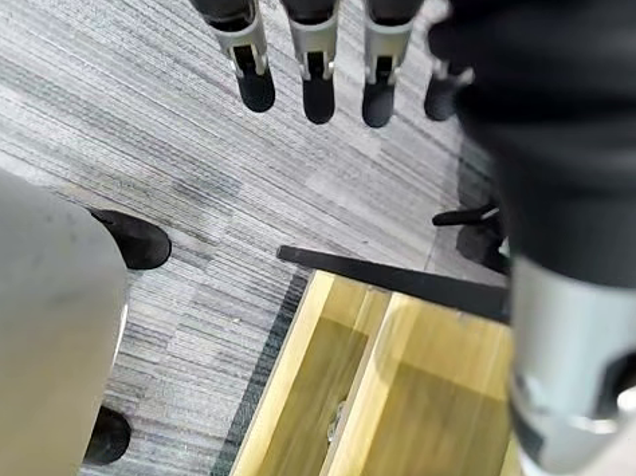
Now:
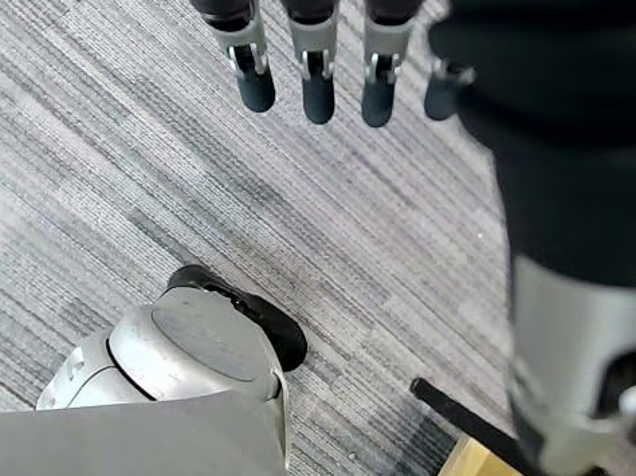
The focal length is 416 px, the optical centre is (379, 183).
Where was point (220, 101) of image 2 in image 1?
[19, 32]
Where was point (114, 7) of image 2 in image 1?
out of view
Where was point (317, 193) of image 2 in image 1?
[147, 107]
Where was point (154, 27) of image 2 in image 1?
out of view
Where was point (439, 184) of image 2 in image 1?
hidden
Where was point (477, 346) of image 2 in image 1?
[328, 213]
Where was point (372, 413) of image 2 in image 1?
[247, 283]
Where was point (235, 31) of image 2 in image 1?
on the gripper
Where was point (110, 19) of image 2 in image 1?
out of view
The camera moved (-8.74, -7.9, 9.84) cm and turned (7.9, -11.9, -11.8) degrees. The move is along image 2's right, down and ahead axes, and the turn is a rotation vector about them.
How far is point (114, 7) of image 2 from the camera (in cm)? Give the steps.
Same point in image 1: out of view, so can't triangulate
Depth by eye ≈ 45.9 cm
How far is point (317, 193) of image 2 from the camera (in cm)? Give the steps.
Same point in image 1: (147, 107)
Lens distortion: small
With the camera's turn undone = (147, 107) rotated by (-7.9, 11.9, 11.8) degrees = (265, 136)
Parallax in y = 136 - 193 = -57 px
Pixels from centre = 136 - 183 = -47 px
Depth = (focal length · move down - pixels from centre · move ahead) / parallax = (416 · (-7.9) - (-47) · 9.84) / (-57) = (-3286.4 - (-462.48)) / (-57) = -2823.92 / (-57) = 49.5 cm
